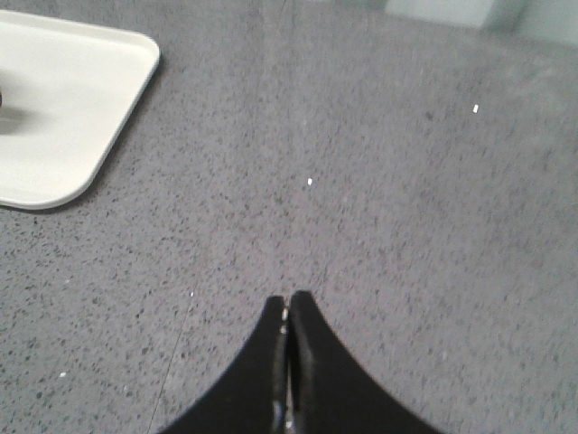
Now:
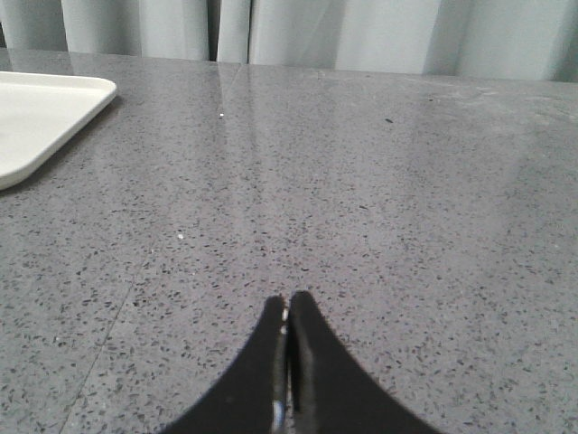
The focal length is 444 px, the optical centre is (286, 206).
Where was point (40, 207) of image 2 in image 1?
[100, 227]
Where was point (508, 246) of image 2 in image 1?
[499, 315]
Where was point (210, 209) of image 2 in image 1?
[246, 242]
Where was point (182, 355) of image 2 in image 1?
hidden
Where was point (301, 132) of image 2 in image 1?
[338, 130]
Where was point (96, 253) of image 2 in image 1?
[150, 293]
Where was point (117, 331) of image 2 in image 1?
[170, 383]
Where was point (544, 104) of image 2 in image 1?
out of view
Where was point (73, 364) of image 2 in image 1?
[140, 414]
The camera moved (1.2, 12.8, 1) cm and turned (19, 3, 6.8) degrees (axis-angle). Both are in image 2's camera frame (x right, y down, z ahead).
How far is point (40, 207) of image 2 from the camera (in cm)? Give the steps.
Same point in image 1: (100, 227)
Lens distortion: small
Corrected for the turn = (100, 227) rotated by (-19, -3, -6.8) degrees = (68, 412)
Disparity in y = 412 − 207 = 205 px
Pixels from centre = 412 − 206 = 206 px
Depth = (focal length × move down − pixels from centre × move ahead) / disparity = (444 × 12.8 − 206 × 1) / 205 = (5683.2 − 206) / 205 = 5477.2 / 205 = 26.7 cm
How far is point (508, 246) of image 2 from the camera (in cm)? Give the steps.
Same point in image 1: (499, 315)
Lens distortion: small
Corrected for the turn = (499, 315) rotated by (-19, -3, -6.8) degrees = (520, 456)
Disparity in y = 456 − 246 = 210 px
Pixels from centre = 456 − 206 = 250 px
Depth = (focal length × move down − pixels from centre × move ahead) / disparity = (444 × 12.8 − 250 × 1) / 210 = (5683.2 − 250) / 210 = 5433.2 / 210 = 25.9 cm
